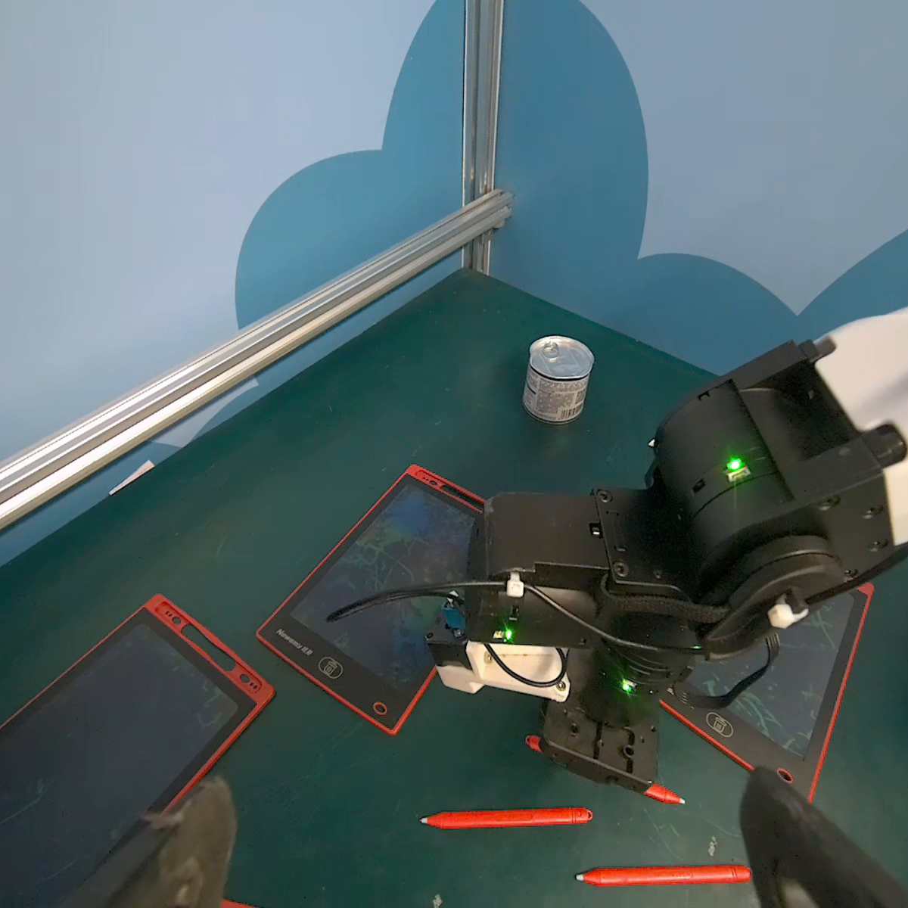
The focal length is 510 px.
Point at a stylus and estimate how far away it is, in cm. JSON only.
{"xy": [548, 815], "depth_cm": 34.7}
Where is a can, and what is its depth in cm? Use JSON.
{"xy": [558, 367], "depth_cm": 55.4}
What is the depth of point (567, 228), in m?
0.712
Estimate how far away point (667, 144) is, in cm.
59.4
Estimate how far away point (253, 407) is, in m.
0.574
